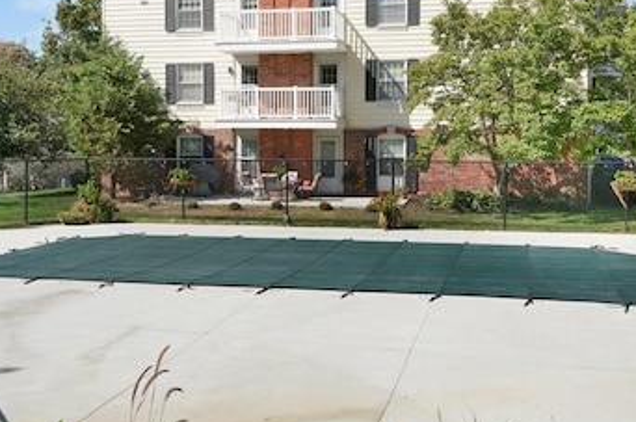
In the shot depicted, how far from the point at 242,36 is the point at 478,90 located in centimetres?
885

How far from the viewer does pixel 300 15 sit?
28.5 meters

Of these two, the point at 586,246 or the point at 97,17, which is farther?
the point at 97,17

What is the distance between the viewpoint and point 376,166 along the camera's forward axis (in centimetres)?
2920

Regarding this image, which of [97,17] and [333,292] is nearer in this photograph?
[333,292]

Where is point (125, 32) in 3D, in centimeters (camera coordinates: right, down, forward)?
(-711, -660, 3091)

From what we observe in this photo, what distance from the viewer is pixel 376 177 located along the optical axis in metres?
29.3

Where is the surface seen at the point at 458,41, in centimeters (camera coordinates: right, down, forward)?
(424, -512, 2555)

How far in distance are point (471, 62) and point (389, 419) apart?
19505 mm

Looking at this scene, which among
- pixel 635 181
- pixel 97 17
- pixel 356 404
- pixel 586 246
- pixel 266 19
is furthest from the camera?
pixel 97 17

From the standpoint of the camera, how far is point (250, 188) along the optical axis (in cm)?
3006

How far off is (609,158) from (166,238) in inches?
867

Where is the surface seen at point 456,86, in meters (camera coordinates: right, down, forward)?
(4.19, -3.78, 25.61)

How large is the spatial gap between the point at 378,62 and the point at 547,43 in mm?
6627

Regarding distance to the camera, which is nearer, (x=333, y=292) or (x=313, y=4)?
(x=333, y=292)

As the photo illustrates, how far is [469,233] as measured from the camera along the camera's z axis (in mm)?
21371

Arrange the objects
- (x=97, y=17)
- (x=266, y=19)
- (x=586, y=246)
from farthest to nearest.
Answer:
(x=97, y=17) → (x=266, y=19) → (x=586, y=246)

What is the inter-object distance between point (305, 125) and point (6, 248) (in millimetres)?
12057

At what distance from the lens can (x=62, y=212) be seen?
24.3 metres

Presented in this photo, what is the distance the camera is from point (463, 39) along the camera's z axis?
84.2 ft

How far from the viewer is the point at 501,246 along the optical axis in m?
18.8

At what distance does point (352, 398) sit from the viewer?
779 centimetres

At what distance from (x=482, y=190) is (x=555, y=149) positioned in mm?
3689
